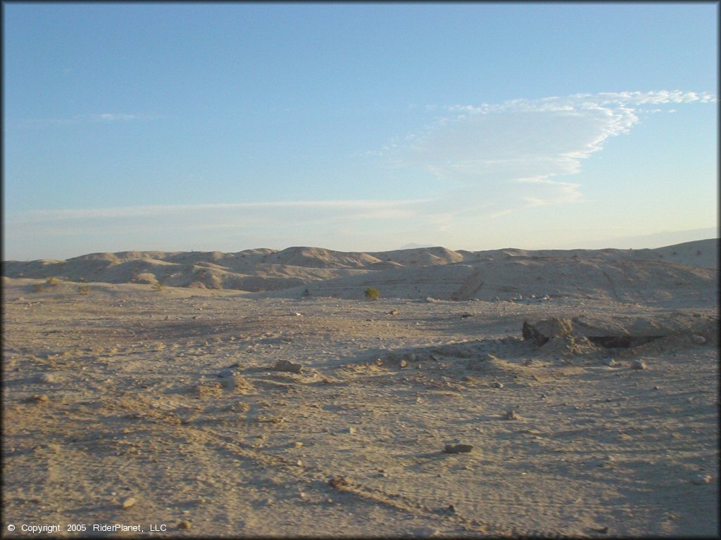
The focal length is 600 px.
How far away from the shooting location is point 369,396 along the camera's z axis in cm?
820

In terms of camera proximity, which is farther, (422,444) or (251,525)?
(422,444)

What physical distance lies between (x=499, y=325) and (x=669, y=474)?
29.8 ft

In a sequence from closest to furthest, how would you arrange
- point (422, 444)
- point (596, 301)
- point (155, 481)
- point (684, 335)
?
point (155, 481) → point (422, 444) → point (684, 335) → point (596, 301)

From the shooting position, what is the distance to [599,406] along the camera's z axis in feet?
25.3

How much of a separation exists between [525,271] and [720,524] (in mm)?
22587

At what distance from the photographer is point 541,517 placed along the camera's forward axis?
4711mm

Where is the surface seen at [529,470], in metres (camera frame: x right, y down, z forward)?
(1.60, 1.90, 5.66)

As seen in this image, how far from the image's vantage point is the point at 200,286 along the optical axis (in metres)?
36.7

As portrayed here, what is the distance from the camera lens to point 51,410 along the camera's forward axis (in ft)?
23.7

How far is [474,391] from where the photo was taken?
8.52 metres

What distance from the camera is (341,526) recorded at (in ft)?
14.8

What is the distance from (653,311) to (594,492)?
45.2 ft

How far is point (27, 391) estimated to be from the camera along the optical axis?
796cm

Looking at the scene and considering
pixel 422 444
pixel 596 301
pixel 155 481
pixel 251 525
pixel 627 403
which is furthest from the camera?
pixel 596 301

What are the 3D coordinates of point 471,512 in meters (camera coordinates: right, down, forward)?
(0.89, 1.95, 4.78)

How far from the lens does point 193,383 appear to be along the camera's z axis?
28.0 ft

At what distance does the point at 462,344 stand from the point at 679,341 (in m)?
3.89

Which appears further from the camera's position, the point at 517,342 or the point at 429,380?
the point at 517,342

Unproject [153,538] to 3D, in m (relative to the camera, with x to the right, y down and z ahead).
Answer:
(-1.49, 1.95, 4.31)

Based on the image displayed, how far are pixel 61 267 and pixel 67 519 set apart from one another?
51.2m

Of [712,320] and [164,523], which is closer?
[164,523]

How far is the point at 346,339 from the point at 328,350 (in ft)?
3.60
